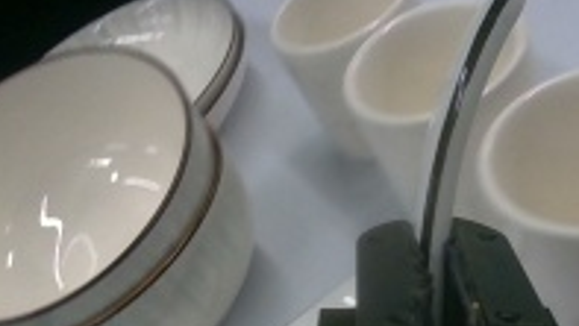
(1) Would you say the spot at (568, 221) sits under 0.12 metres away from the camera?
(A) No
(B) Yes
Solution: (A)
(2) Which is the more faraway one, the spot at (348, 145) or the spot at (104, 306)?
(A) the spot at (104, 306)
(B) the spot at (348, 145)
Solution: (B)
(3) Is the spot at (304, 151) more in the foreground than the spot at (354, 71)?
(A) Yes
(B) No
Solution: (B)
